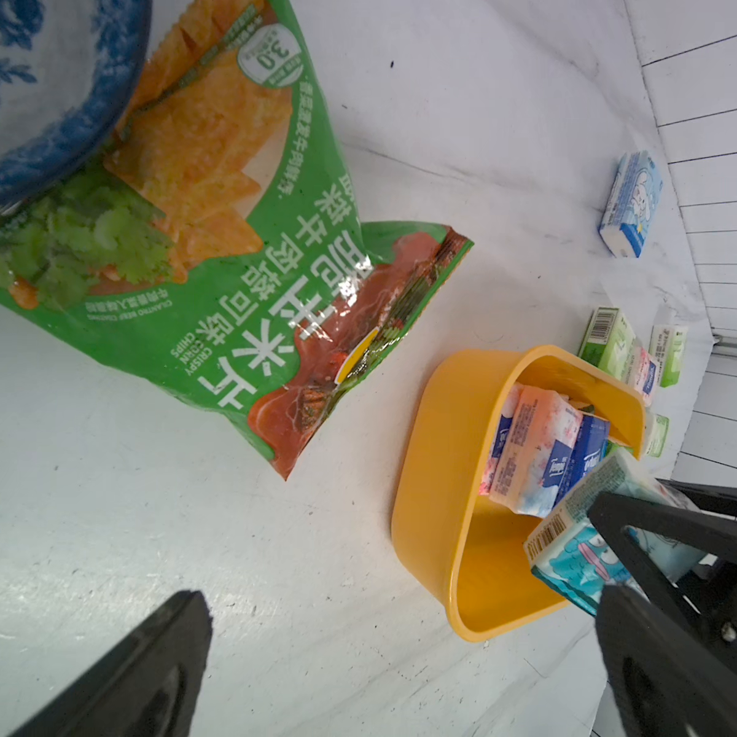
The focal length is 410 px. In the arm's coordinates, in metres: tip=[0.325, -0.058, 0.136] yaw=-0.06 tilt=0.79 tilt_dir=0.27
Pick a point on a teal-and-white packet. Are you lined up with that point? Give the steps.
Teal-and-white packet: pixel (578, 535)
Spot straight below the gripper: (203, 446)
Gap right in the picture: about 0.119 m
Gap up in the picture: about -0.040 m
Picture right, in the arm's axes = (cos(yaw), sin(yaw)) = (cos(-0.06), sin(-0.06)) = (0.998, -0.060)
Picture up, in the arm's axes = (-sin(yaw), cos(yaw)) = (0.060, 0.998)
Move = gap right * picture right + gap up * picture up = 0.119 * (0.998, -0.060) + (-0.040) * (0.060, 0.998) = (0.116, -0.047) m
New position = tip + move = (0.325, -0.058) + (0.116, -0.047) = (0.441, -0.105) m
Distance to move = sqrt(0.116^2 + (-0.047)^2) = 0.125 m
Lined up (within 0.02 m)? 0.125 >= 0.02, so no
